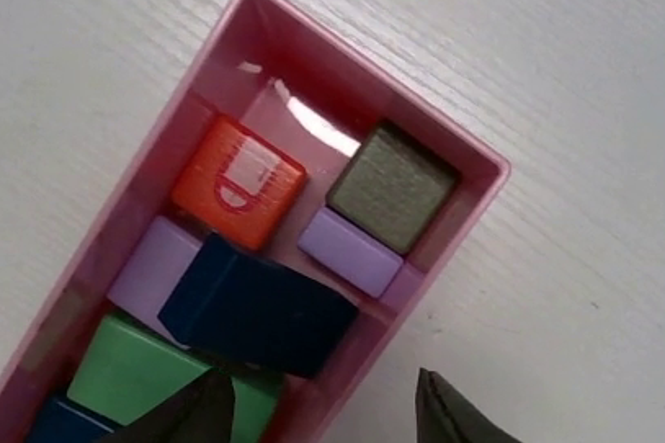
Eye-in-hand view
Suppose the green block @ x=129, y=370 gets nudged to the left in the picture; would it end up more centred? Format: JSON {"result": "no"}
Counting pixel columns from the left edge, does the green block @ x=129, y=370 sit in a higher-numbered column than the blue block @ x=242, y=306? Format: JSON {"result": "no"}
